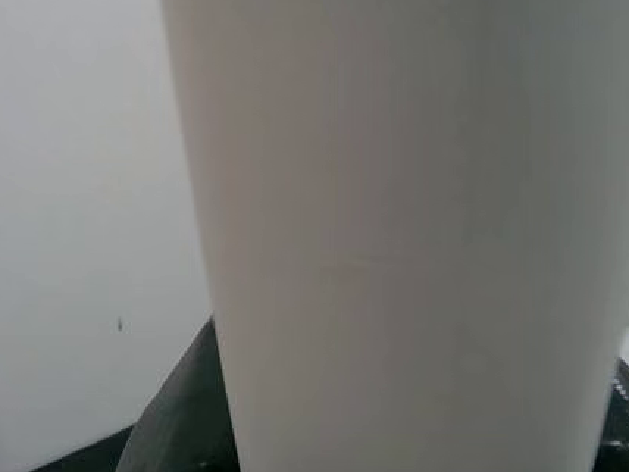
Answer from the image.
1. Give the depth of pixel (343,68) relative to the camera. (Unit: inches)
1.9 inches
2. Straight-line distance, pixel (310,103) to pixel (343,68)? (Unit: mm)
4 millimetres
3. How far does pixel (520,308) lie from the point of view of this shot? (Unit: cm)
5.6 centimetres
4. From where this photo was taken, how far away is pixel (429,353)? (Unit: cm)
5.8 centimetres
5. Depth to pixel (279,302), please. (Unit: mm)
59 millimetres
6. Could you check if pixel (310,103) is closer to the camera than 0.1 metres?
yep
